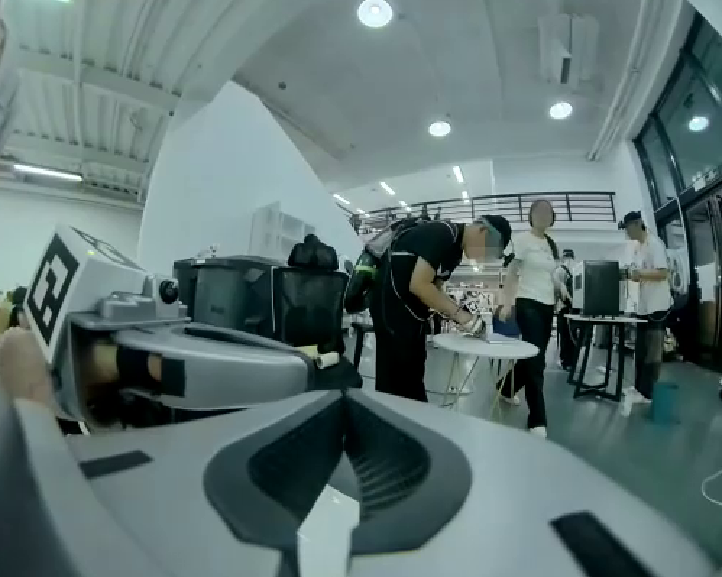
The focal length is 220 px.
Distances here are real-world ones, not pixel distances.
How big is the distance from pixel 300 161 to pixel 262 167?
91.0 cm

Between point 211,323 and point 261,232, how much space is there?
1671 millimetres

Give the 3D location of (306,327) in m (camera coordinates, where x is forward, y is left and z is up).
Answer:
(1.369, 0.355, -0.254)

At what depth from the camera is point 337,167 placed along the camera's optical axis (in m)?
6.84

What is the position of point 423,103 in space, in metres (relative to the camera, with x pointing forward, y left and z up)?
(4.137, -1.519, 4.385)

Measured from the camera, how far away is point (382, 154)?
19.965 ft

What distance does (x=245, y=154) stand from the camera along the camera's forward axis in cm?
237.9

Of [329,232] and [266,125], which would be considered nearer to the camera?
[266,125]

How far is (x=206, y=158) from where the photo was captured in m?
1.90

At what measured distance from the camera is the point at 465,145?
5.08 meters

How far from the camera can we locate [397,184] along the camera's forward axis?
24.028ft

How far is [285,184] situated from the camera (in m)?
3.05

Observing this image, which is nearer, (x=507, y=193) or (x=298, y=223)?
(x=298, y=223)

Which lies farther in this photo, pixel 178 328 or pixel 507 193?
pixel 507 193

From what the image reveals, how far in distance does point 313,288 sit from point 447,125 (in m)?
5.01

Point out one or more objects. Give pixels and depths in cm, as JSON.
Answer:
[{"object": "small round table", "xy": [482, 346], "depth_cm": 89.0}]

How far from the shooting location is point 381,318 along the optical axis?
113.8cm

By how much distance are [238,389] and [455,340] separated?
1.09 m
